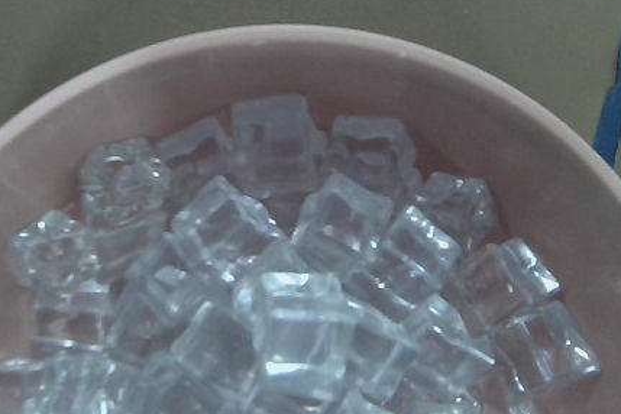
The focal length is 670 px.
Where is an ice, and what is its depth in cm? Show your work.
Pixel: (123, 178)
Endpoints: (82, 192), (168, 173)
Size in the image = sqrt((168 - 82)^2 + (192 - 173)^2) = 88 px
True size ≈ 2.6 cm
Depth = focal length * true size / size in the image = 670 * 2.6 / 88 = 19.8 cm
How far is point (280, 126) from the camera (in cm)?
19.7
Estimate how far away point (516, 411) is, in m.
0.202
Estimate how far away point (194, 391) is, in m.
0.190
